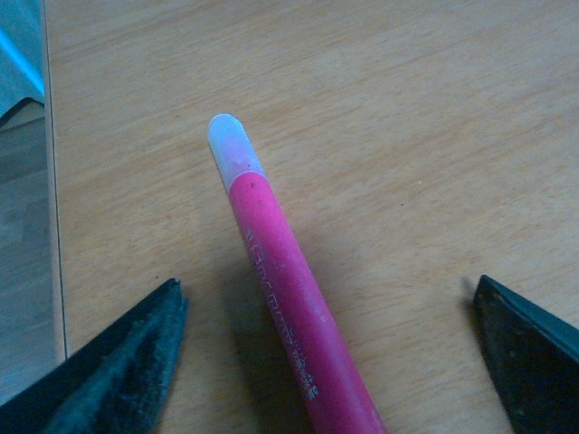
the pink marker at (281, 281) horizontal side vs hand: left
